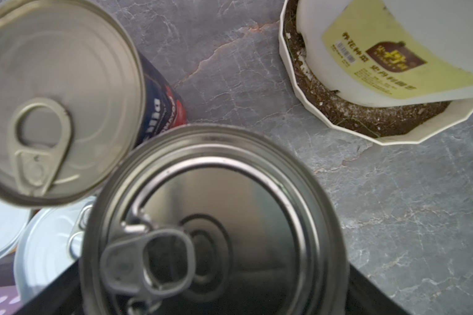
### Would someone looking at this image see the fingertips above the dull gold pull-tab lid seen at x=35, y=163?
No

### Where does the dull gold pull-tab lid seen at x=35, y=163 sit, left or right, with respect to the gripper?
Left

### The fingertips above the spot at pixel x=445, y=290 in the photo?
Yes

